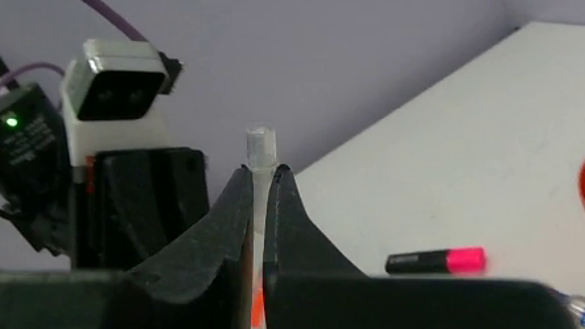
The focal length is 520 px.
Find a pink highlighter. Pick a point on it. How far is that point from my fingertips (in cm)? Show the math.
Where the fingertips would meet: at (264, 182), depth ≈ 14.9 cm
Pink highlighter: at (468, 258), depth ≈ 50.5 cm
Ahead = object depth − fingertip depth = 50.5 − 14.9 = 35.6 cm
Right of the fingertips ≈ 18.5 cm
Down from the fingertips ≈ 12.1 cm
Total distance = √(ahead² + right² + down²) = √(35.6² + 18.5² + 12.1²) = 41.9 cm
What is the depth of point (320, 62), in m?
0.889
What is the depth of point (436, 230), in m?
0.587
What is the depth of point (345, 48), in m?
0.897
